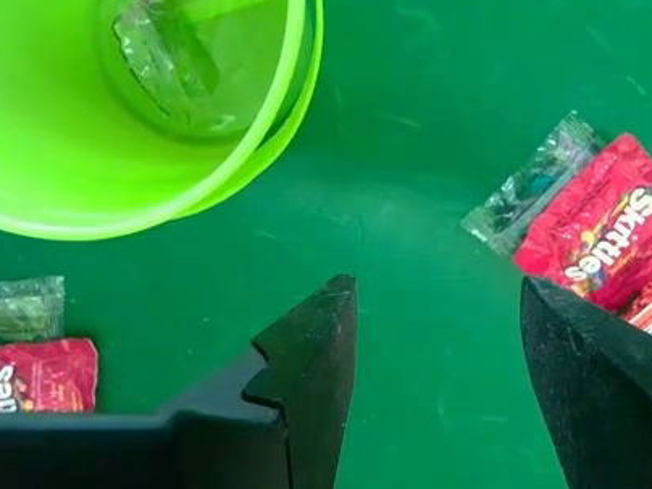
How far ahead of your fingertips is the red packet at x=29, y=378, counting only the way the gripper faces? Roughly 0.136 m.
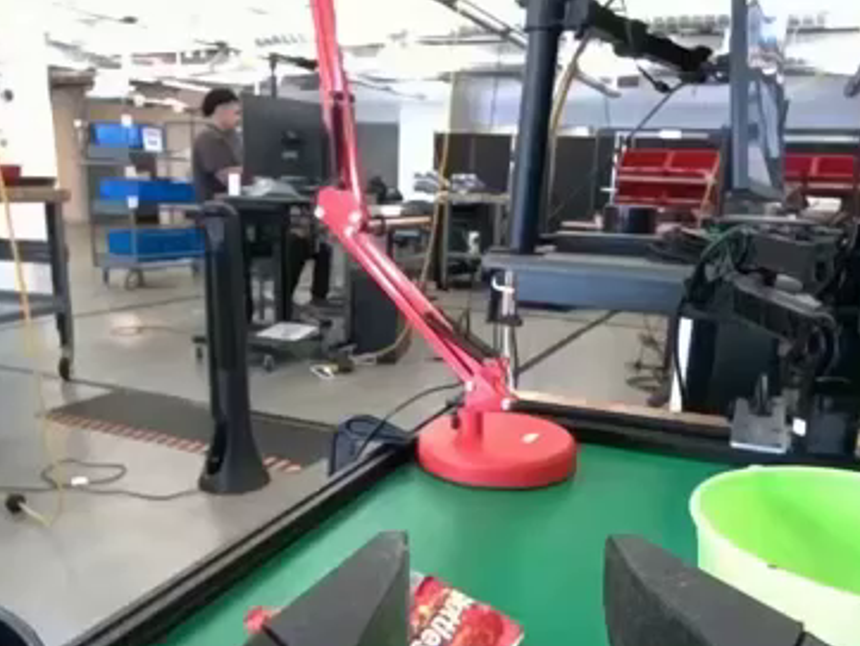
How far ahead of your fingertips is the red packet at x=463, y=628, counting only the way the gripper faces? Roughly 0.253 m.
